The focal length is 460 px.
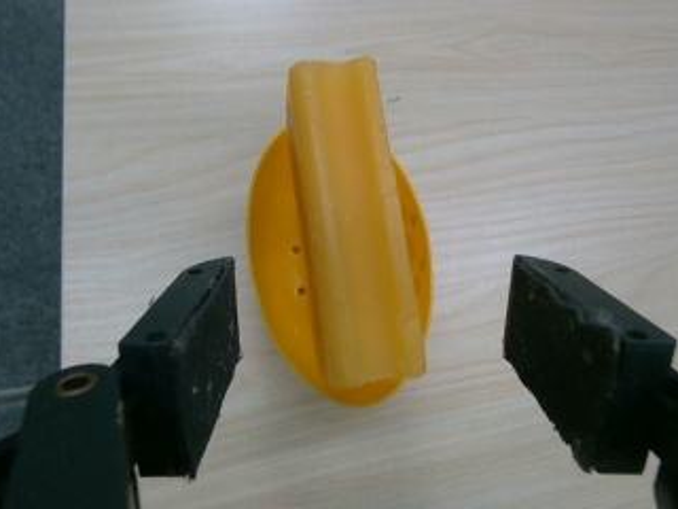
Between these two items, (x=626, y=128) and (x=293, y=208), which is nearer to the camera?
(x=293, y=208)

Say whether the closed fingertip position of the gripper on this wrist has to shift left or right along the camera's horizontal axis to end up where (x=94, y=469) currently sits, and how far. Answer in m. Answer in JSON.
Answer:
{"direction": "left", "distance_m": 0.036}

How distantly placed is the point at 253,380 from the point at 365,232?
0.116 metres

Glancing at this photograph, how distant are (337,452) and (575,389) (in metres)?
0.166

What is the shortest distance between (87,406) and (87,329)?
184 millimetres

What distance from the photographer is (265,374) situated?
8.95 inches

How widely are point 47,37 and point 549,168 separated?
1129 millimetres

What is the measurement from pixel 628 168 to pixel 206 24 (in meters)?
0.287

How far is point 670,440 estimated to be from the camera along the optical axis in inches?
2.60

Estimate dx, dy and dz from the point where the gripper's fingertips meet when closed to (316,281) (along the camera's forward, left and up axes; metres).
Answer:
(0.036, 0.016, -0.001)

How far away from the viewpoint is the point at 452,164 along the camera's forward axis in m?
0.283

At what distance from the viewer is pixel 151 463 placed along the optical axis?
7.1 centimetres

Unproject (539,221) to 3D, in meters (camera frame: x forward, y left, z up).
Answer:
(0.278, -0.121, 0.020)

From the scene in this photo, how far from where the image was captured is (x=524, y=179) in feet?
0.941

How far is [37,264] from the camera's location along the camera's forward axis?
83.9 centimetres

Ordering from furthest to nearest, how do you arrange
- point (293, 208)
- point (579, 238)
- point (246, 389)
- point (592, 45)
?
point (592, 45)
point (579, 238)
point (246, 389)
point (293, 208)

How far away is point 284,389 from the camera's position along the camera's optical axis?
227 millimetres

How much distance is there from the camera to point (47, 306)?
0.818m

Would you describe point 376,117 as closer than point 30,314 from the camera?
Yes

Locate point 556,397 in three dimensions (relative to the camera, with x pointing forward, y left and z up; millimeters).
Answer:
(83, -40, -26)

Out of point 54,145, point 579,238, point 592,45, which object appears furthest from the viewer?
point 54,145

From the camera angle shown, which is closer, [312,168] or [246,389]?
[312,168]

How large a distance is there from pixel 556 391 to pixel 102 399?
75mm

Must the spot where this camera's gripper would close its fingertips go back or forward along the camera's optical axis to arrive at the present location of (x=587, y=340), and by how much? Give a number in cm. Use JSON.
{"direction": "back", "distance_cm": 4.0}

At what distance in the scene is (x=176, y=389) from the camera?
68mm

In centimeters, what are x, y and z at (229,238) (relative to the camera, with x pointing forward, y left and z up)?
(24.6, 5.8, 0.9)

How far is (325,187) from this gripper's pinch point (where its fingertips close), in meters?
0.049
